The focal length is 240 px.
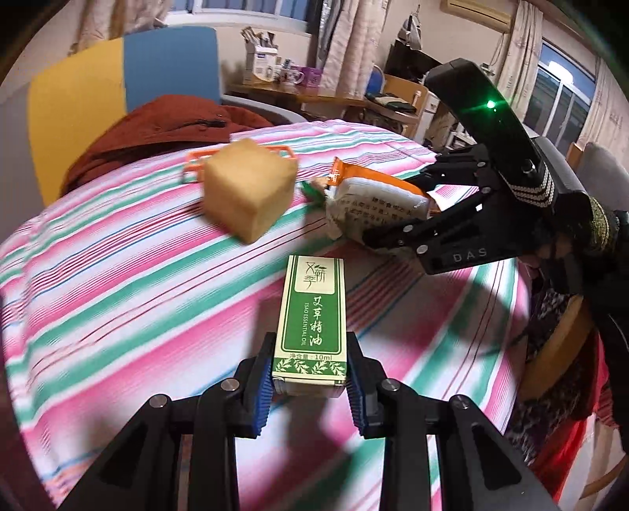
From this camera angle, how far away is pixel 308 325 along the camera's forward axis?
0.111 metres

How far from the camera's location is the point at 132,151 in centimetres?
27.0

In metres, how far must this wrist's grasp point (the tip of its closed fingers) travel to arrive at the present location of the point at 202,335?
0.067

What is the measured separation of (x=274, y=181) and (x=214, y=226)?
70 mm

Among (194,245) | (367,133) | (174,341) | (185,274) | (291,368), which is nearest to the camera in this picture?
(291,368)

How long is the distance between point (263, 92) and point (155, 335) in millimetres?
1077

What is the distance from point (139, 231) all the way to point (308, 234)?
16.4 centimetres

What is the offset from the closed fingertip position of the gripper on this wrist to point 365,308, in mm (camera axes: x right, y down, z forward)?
(40, -10, 41)

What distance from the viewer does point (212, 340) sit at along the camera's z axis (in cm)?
13.6

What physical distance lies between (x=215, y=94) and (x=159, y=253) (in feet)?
2.902

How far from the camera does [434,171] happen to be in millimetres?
184

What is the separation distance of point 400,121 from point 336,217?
1.717 metres

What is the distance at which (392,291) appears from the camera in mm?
187

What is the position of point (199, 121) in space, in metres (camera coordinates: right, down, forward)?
(-0.183, -0.255, 0.312)

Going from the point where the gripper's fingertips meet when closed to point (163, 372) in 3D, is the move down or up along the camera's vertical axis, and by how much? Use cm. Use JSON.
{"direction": "down", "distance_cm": 2.3}

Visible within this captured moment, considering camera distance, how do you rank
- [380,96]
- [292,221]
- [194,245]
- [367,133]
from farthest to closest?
[380,96]
[367,133]
[292,221]
[194,245]

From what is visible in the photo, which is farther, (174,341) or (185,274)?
(185,274)

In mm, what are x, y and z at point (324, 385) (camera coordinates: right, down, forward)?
(6, 47, 94)

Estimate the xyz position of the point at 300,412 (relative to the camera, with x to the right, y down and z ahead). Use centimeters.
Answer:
(-0.5, 7.5, 11.7)

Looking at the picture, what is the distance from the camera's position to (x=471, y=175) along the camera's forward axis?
15.6 centimetres

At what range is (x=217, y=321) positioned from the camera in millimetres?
146

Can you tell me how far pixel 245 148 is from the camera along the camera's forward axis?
0.205m

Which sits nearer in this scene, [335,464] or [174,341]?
[335,464]

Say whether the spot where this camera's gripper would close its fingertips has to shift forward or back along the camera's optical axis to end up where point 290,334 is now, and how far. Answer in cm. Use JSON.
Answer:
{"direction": "back", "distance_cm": 2.3}

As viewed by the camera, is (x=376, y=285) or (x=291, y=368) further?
(x=376, y=285)

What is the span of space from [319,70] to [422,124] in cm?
118.1

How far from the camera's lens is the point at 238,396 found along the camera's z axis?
7.3 centimetres
